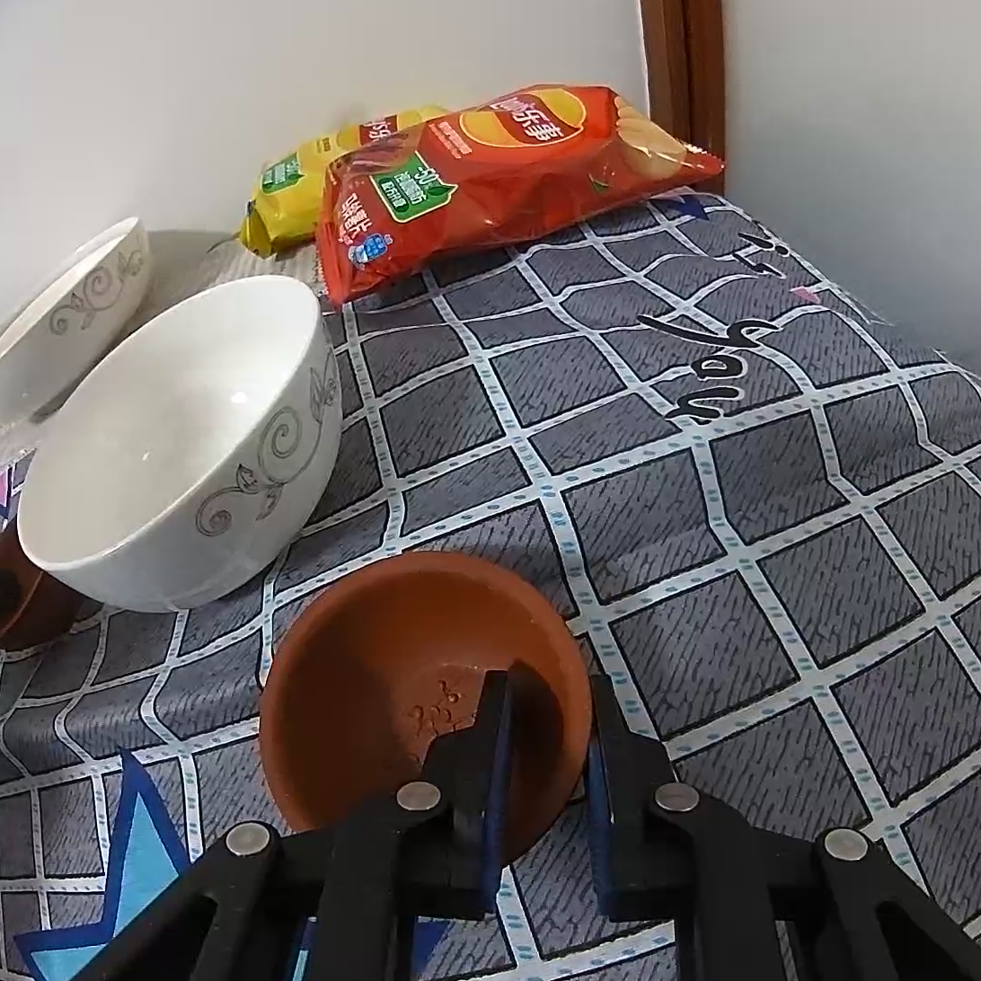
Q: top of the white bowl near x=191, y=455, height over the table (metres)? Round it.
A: 0.06
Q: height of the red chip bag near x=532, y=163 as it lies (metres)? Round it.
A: 0.07
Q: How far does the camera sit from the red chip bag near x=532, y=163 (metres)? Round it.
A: 0.20
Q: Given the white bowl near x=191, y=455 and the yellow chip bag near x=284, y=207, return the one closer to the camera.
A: white bowl
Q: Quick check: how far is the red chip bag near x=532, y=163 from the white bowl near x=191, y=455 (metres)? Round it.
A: 0.19
